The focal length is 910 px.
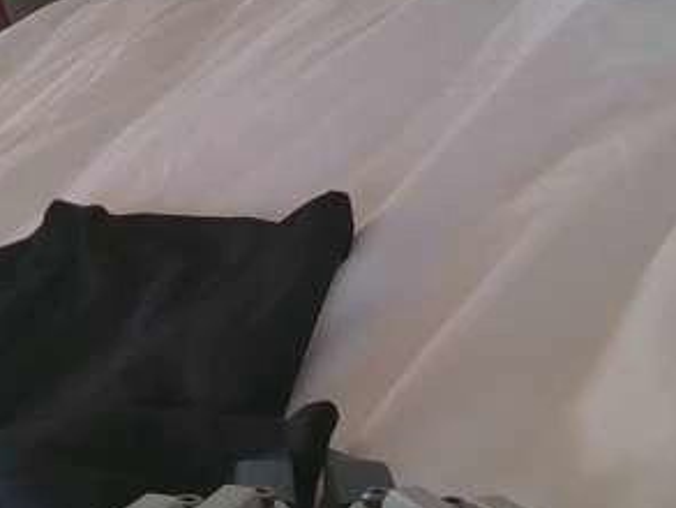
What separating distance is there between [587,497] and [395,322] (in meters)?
0.10

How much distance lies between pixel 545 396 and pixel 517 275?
59 mm

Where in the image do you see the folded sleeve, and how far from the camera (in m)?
(116, 379), 0.287 m

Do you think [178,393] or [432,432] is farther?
[178,393]

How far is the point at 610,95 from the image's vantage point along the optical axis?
1.172 ft

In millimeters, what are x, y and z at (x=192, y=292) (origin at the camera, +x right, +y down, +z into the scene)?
(-54, 14, 334)

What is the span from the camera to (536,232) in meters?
0.29

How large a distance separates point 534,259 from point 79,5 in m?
1.32

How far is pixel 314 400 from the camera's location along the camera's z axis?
0.856 feet

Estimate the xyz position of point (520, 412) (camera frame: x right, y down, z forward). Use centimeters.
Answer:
(4.3, 3.8, 21.9)

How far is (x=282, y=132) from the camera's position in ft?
1.51

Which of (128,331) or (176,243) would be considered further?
(176,243)

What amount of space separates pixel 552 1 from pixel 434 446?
1.061 ft

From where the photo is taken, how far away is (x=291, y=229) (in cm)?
32.6

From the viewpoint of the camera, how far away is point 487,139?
368 millimetres

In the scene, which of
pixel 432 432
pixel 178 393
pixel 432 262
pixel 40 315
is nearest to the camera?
pixel 432 432

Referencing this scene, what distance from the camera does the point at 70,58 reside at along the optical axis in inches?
34.93

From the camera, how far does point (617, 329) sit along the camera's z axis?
0.23m
